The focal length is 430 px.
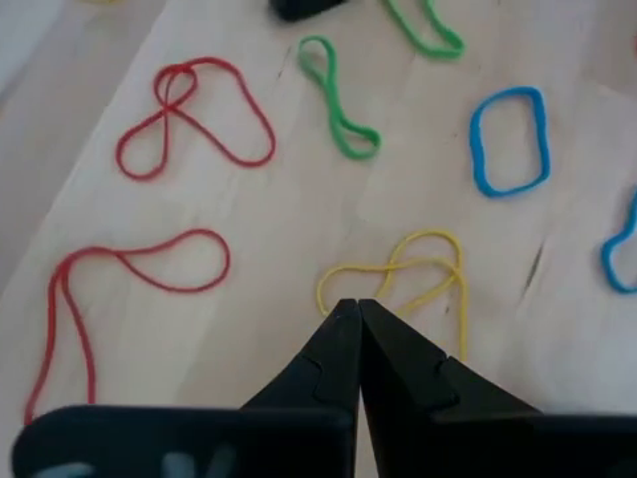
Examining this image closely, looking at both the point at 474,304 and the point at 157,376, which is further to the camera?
the point at 474,304

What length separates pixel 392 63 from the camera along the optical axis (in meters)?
0.243

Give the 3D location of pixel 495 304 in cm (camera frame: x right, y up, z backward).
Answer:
(8.9, -3.3, -21.9)

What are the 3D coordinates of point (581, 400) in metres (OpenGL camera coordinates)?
(0.130, -0.080, -0.214)

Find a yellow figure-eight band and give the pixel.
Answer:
(400, 271)

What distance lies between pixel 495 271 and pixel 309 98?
5.24 inches

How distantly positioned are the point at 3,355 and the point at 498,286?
0.238 metres

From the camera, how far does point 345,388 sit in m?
0.063

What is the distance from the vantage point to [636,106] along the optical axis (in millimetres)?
257

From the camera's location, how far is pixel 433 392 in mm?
62

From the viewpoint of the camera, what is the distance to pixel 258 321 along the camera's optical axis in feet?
0.666

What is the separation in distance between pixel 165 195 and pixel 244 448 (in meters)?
0.193

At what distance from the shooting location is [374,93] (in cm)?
23.8

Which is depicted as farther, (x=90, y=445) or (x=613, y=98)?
(x=613, y=98)

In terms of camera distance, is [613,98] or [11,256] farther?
[613,98]

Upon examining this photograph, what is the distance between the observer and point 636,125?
254 millimetres

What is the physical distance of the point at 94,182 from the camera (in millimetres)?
208

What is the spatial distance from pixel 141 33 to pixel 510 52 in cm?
20.9
